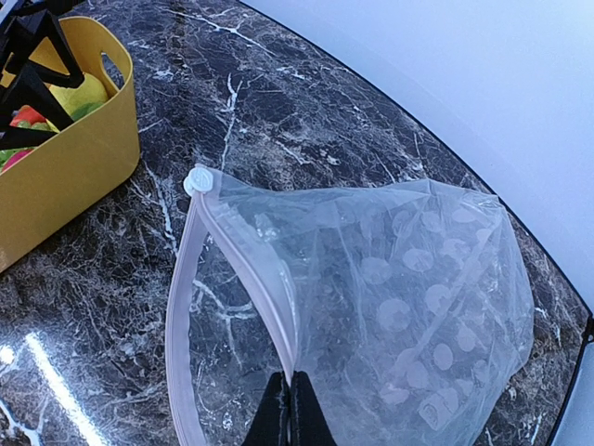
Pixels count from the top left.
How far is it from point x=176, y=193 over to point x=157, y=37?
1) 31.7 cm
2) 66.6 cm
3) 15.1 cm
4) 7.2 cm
1
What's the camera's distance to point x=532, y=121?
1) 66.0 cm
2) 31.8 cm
2
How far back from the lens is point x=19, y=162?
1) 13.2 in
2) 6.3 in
2
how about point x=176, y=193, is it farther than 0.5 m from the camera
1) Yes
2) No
2
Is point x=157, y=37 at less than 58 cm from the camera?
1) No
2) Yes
2
